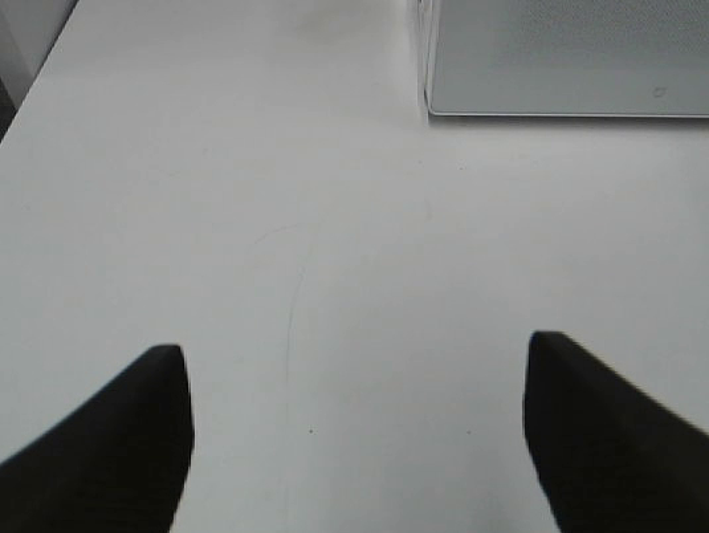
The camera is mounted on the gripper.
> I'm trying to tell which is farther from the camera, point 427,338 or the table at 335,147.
the table at 335,147
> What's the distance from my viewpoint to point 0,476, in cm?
about 8.0 centimetres
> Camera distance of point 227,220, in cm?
about 47.7 centimetres
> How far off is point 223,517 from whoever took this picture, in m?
about 0.352 metres
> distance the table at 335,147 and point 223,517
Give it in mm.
about 288 millimetres
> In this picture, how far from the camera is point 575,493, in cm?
about 10.2 centimetres
